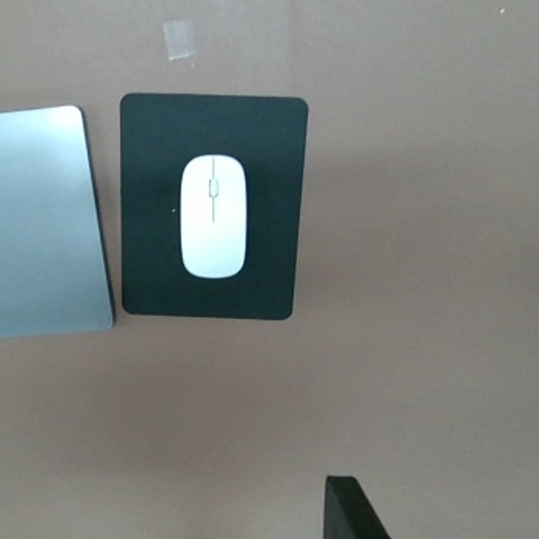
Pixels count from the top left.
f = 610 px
the mouse at (214,183) lateral side vs the fingertips	right
end effector approach offset of the mouse at (214,183) (centimeters)	38.7
